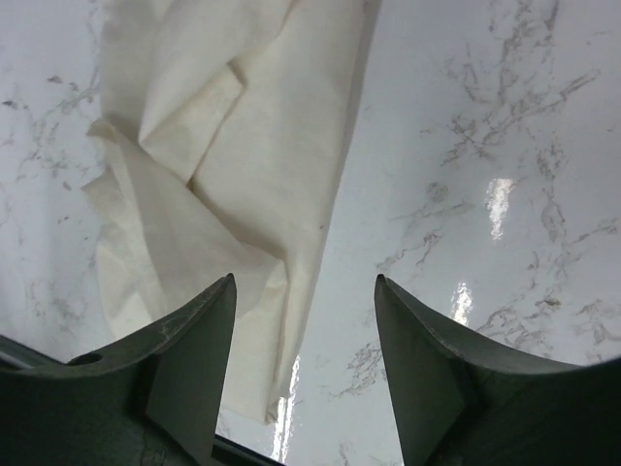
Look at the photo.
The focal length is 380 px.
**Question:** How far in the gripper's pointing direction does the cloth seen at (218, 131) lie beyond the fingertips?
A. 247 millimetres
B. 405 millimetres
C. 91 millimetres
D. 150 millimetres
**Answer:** D.

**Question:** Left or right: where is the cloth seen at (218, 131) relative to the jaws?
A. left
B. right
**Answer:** A.

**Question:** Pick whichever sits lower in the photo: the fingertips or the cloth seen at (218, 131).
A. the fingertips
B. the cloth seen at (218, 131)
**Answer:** A.

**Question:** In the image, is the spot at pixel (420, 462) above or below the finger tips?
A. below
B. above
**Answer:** A.

